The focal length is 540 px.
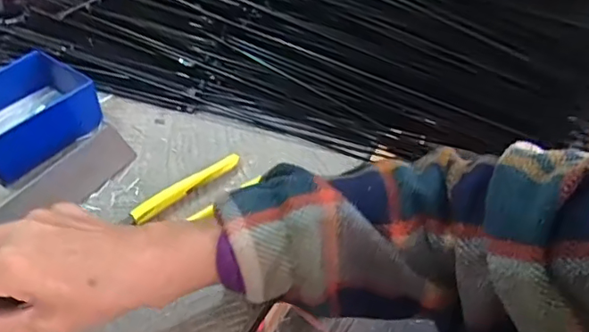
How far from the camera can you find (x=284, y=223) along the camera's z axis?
0.33 m

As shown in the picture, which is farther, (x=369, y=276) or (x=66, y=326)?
(x=369, y=276)

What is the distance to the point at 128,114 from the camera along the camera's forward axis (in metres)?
0.53

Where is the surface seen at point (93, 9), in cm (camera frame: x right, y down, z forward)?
(-21.1, -16.3, 59.0)

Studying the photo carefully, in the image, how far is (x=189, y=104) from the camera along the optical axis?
1.746 ft

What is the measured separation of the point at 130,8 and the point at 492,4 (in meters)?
0.36

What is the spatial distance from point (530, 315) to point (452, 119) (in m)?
0.22

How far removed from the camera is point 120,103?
1.755 ft

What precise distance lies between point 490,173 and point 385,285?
0.10 m

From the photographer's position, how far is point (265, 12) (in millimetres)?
535

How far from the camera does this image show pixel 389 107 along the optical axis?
49.8cm

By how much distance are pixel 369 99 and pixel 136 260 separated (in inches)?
10.89

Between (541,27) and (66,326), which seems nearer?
(66,326)

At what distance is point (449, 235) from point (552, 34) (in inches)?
10.57

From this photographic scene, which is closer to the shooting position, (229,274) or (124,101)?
(229,274)

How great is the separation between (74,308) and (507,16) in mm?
437

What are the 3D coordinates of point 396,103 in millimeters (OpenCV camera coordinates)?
(93, -55, 496)

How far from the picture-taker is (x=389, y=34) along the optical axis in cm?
50.6

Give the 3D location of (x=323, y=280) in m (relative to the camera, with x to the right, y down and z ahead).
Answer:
(0.019, 0.073, 0.335)

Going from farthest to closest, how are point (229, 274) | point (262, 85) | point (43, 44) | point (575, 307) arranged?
point (43, 44) > point (262, 85) > point (229, 274) > point (575, 307)

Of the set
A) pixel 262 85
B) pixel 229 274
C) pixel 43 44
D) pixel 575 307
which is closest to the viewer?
pixel 575 307

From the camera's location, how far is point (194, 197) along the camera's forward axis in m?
0.45

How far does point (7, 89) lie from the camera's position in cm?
50.6
